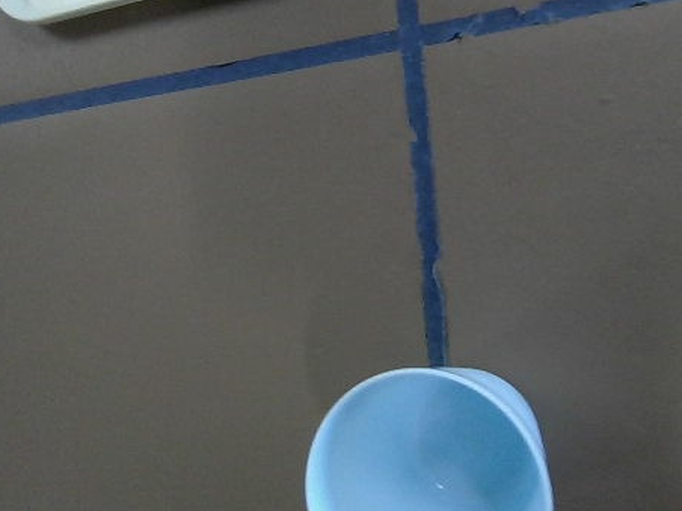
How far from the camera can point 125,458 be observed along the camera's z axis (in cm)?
35.2

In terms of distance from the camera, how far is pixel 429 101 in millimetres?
302

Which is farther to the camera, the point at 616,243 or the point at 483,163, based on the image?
the point at 483,163

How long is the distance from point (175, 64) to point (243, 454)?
19.1 cm

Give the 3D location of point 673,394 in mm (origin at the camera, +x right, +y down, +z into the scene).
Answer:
(128, 54, 263)

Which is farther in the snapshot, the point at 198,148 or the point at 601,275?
the point at 198,148

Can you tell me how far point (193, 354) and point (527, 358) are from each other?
0.157 metres

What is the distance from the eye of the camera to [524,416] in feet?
0.811

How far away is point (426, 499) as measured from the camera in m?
0.282

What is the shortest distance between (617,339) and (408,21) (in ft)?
0.536

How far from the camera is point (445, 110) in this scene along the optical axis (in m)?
0.299

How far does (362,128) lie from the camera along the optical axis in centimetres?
31.3

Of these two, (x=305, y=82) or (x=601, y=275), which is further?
(x=305, y=82)

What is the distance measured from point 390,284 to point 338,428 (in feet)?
0.288

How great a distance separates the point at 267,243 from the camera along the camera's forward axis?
32.8 cm

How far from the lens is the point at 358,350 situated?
310mm

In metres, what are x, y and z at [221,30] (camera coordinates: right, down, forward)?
(-0.058, -0.110, 0.340)

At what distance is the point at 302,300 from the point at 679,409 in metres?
0.163

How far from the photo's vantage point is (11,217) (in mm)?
383

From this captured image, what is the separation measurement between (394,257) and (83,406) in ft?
0.583

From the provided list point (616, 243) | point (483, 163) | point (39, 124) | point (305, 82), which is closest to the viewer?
point (616, 243)

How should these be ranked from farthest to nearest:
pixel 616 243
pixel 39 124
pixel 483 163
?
pixel 39 124 → pixel 483 163 → pixel 616 243

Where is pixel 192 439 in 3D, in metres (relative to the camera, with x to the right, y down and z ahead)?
(-0.069, 0.086, 0.339)
